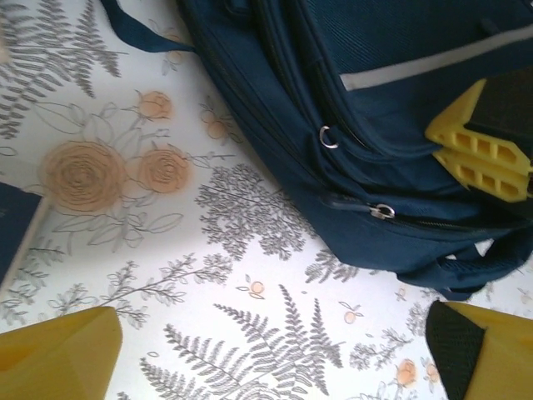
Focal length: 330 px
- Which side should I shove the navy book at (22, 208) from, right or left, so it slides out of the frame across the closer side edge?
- right
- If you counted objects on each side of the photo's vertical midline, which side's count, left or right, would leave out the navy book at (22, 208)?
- right
